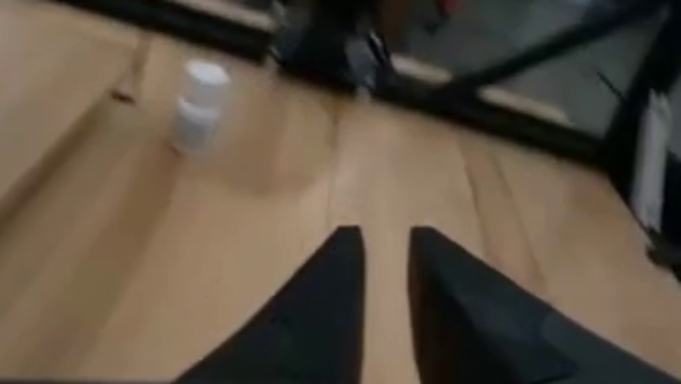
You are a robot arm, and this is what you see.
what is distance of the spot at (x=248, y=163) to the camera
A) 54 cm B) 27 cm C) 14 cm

A) 54 cm

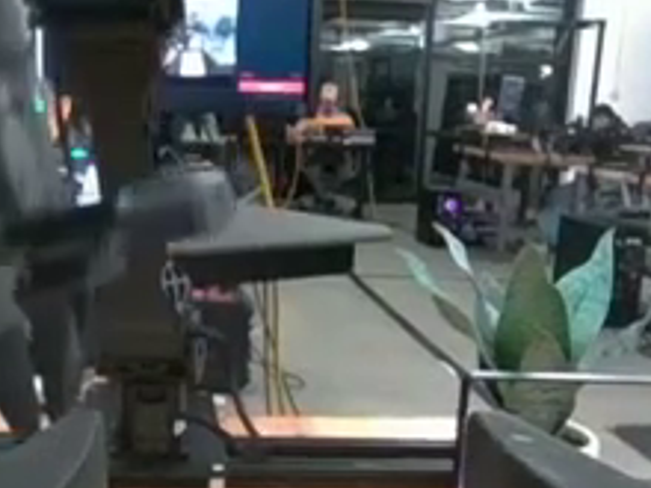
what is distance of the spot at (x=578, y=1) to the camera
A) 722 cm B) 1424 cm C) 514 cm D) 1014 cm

C) 514 cm

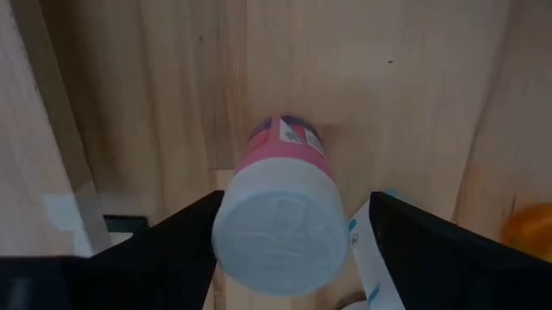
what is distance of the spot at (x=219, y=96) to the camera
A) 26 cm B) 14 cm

B) 14 cm

